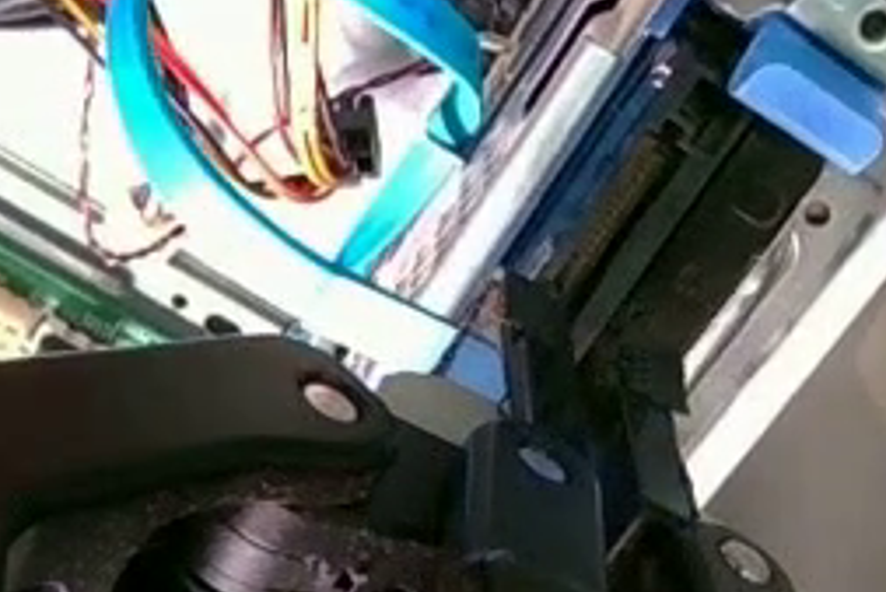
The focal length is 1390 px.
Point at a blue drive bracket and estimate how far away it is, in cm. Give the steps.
Position in the image: (800, 85)
Edge pixels: (747, 49), (884, 146)
Size in the image = sqrt((884 - 747)**2 + (146 - 49)**2) = 168 px
Real size ~ 1.8 cm
Depth = focal length * real size / size in the image = 1390 * 1.8 / 168 = 14.9 cm
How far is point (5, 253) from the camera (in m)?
0.309
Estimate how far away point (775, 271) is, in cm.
16.5
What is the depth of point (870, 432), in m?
0.277
